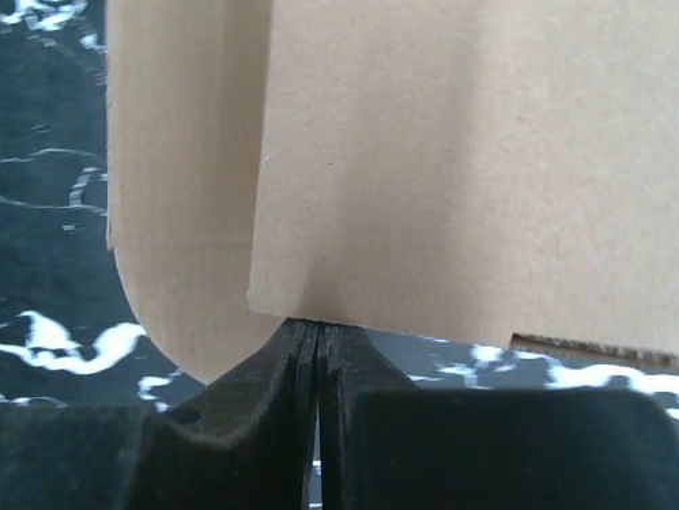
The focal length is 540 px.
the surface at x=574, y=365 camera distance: 18.6 centimeters
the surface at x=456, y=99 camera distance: 11.3 centimeters
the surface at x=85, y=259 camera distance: 19.6 centimeters
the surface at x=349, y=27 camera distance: 11.2 centimeters
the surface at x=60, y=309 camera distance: 20.3 centimeters
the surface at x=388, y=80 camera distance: 11.4 centimeters
